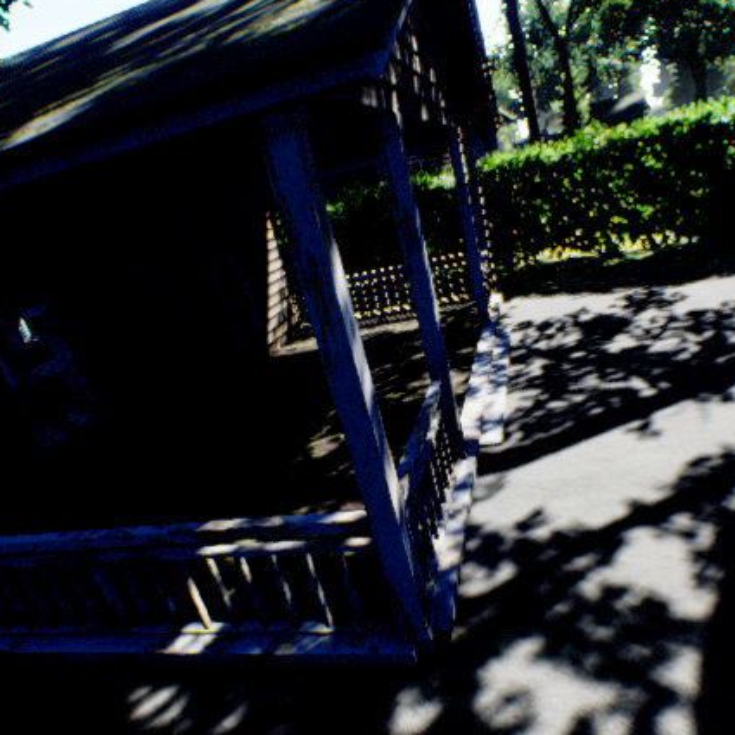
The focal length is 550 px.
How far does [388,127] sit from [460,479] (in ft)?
11.0

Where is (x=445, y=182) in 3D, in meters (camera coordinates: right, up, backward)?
(2.09, 4.81, -14.83)

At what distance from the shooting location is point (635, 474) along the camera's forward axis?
17.0ft

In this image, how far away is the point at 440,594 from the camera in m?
4.07

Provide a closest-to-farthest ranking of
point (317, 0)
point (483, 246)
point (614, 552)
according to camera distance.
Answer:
1. point (317, 0)
2. point (614, 552)
3. point (483, 246)

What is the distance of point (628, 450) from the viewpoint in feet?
18.4

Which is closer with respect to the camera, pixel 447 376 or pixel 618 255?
pixel 447 376

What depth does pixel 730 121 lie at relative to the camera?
11706mm

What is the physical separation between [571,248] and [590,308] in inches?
167

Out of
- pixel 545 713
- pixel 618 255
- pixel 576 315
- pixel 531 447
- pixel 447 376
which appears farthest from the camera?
pixel 618 255

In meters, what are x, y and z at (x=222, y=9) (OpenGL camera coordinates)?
(-0.98, 2.44, -4.02)

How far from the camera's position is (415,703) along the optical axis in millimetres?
3453

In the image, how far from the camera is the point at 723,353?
7218 millimetres

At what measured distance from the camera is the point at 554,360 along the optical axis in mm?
8476

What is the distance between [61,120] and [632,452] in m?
5.43

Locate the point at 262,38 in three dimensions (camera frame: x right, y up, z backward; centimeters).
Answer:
(-44, 139, -249)

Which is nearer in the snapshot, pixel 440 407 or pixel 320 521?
pixel 320 521

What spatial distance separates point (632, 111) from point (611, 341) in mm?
69162

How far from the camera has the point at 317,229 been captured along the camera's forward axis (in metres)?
2.85

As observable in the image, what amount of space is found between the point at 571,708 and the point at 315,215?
3.19m

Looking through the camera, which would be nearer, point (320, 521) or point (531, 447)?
point (320, 521)

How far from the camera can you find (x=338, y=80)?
2.11 m

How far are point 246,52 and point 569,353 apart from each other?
7.32m
